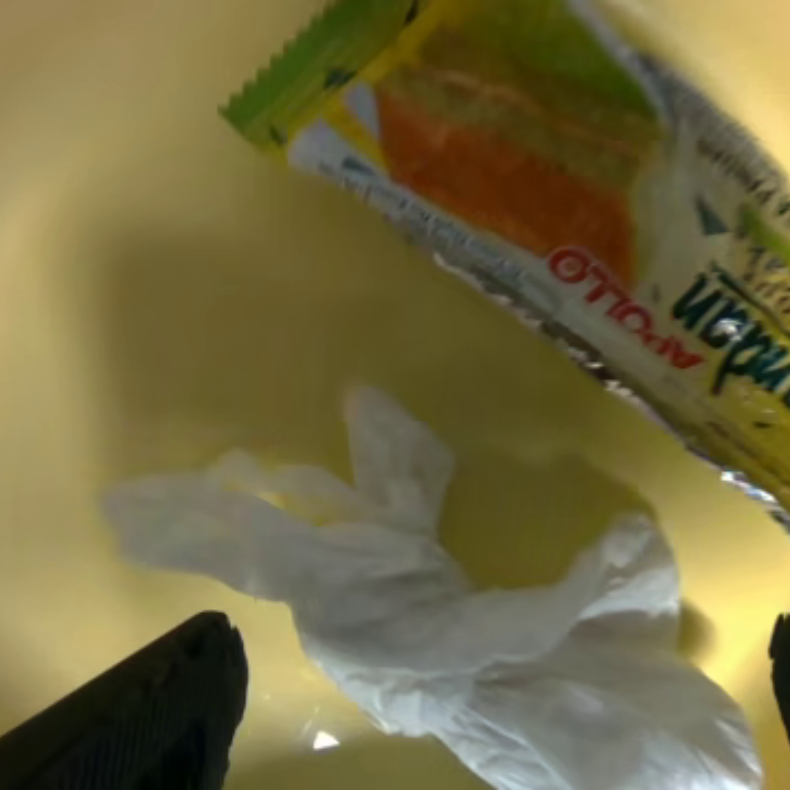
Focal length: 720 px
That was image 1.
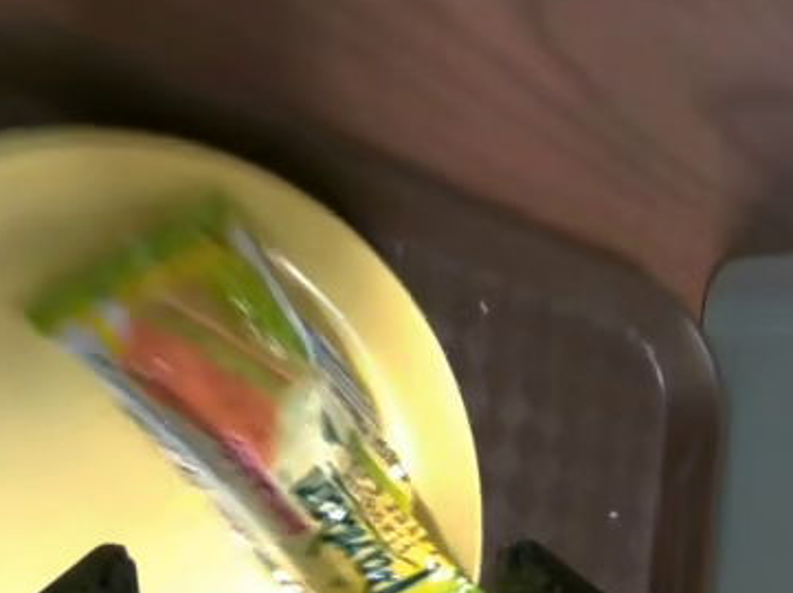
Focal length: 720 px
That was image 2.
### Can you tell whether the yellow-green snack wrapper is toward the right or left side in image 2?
left

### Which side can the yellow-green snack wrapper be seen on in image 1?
right

